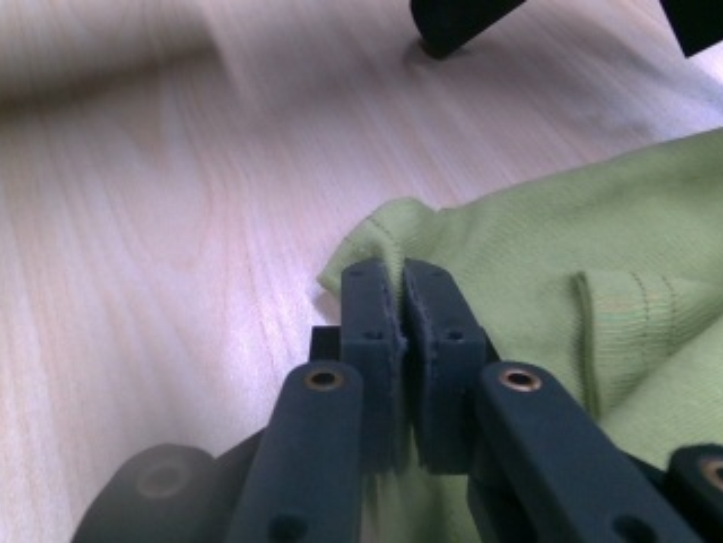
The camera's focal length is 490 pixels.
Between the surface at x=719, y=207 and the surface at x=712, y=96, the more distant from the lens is the surface at x=712, y=96.
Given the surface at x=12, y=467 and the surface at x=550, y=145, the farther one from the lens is the surface at x=550, y=145.
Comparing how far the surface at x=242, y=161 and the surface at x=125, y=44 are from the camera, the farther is the surface at x=125, y=44.
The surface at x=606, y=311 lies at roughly 9.9 cm from the camera.
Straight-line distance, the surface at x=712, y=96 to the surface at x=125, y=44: 20.8 cm.
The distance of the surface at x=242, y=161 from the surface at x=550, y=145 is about 9.5 cm.
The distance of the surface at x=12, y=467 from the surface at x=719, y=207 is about 18.1 cm.
